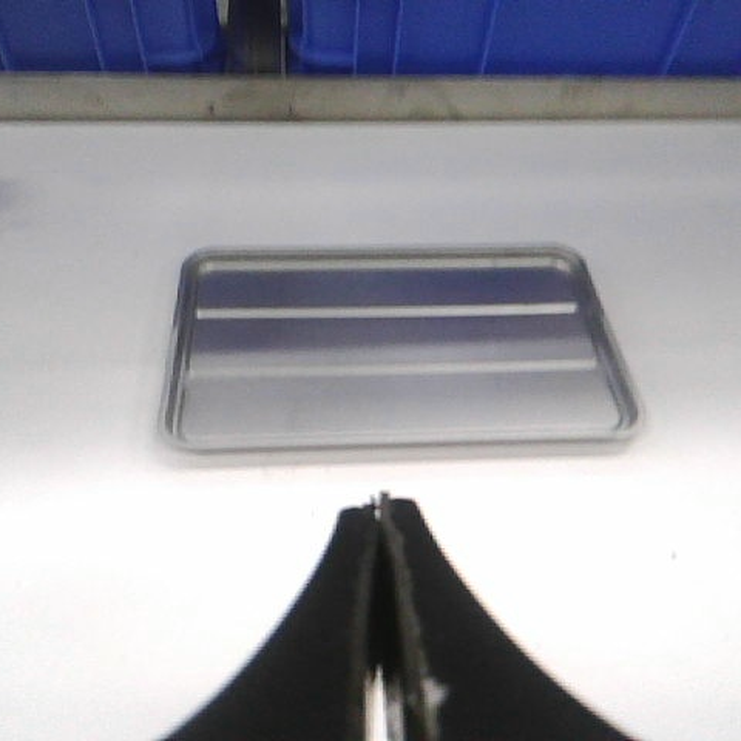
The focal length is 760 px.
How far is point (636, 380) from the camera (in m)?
0.402
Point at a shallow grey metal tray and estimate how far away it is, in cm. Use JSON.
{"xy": [306, 348], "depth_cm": 40.4}
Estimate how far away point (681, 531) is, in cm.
34.3
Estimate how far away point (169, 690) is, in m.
0.288
